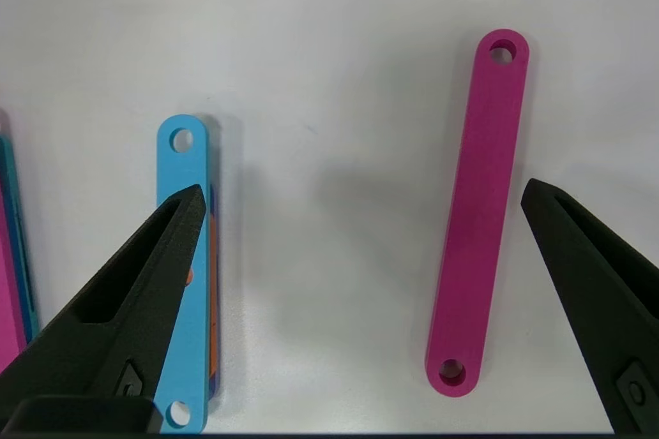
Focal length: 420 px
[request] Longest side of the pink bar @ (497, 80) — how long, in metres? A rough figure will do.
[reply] Maybe 0.12 m.
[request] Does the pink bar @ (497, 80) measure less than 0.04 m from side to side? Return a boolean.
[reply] True
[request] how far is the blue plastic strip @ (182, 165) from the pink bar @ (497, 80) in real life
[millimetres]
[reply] Roughly 115 mm.
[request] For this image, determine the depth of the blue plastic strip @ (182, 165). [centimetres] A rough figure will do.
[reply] 15 cm from the camera.
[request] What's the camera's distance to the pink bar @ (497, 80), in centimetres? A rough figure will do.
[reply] Looks like 14 cm.
